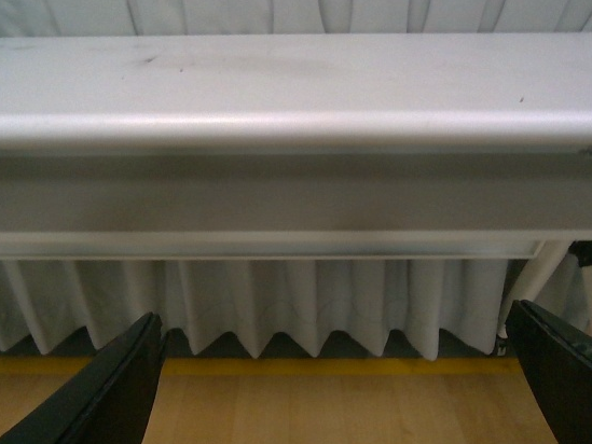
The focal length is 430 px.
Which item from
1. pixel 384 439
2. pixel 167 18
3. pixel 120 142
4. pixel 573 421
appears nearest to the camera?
pixel 573 421

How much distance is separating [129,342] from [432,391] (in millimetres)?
909

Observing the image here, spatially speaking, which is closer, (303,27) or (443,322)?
(303,27)

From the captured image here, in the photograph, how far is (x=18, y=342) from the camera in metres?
0.95

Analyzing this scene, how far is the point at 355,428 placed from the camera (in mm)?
835

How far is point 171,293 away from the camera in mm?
900

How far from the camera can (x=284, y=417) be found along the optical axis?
0.84 meters

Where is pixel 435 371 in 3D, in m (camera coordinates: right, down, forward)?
(0.291, 0.313, 0.906)

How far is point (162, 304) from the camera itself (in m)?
0.92

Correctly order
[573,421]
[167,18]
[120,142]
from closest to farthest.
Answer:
[573,421]
[120,142]
[167,18]

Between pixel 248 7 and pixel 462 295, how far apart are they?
68.8 centimetres

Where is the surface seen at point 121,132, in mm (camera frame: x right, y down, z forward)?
(-115, -59, 277)

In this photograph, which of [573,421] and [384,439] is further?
[384,439]

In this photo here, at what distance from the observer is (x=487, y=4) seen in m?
0.63

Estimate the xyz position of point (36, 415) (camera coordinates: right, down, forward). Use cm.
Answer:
(-4.1, 3.1, 6.6)

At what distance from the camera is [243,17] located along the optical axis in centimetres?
62.5

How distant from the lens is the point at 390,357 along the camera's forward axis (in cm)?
92.9

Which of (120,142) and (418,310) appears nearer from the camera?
(120,142)

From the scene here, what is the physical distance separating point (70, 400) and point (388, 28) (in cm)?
69.2

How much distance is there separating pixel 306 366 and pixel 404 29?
667mm

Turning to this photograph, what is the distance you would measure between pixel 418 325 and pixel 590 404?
87.7 cm

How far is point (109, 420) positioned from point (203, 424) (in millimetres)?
847

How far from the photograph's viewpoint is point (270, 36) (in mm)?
642
